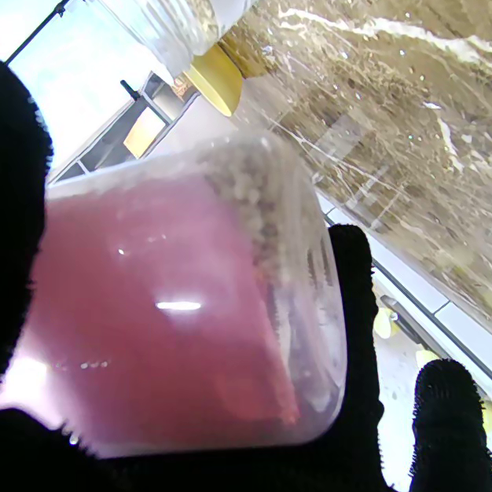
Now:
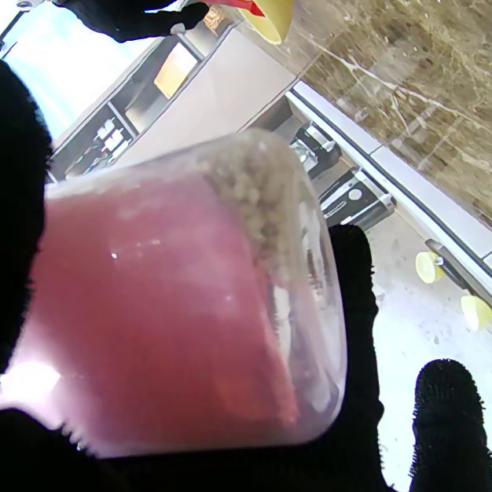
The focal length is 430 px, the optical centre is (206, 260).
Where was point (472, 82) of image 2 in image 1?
[396, 164]
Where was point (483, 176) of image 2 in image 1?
[420, 241]
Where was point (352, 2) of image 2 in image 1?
[292, 89]
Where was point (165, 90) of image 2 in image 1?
[134, 151]
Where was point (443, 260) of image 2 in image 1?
[398, 315]
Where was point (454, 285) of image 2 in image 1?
[409, 340]
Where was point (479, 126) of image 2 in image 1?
[409, 199]
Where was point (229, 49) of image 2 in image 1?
[195, 114]
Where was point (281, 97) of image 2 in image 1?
hidden
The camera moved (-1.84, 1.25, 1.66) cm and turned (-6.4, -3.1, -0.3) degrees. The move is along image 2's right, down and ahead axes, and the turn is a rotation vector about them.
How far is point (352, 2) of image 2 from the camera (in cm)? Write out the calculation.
In image 1: (292, 89)
Lens distortion: small
With the camera's turn undone = (292, 89) rotated by (6.4, 3.1, 0.3) degrees = (323, 28)
Disparity in x = 323 - 352 = -29 px
Pixels from centre = 323 - 206 = 117 px
Depth = (focal length * move right - pixels from centre * move ahead) / disparity = (430 * (-1.84) - 117 * 1.66) / (-29) = (-791.2 - 194.22) / (-29) = -985.42 / (-29) = 34.0 cm
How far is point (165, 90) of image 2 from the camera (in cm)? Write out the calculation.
In image 1: (134, 151)
Lens distortion: small
With the camera's turn undone = (134, 151) rotated by (6.4, 3.1, 0.3) degrees = (156, 99)
Disparity in x = 156 - 165 = -9 px, too small to triangulate
Depth: about 90.8 cm
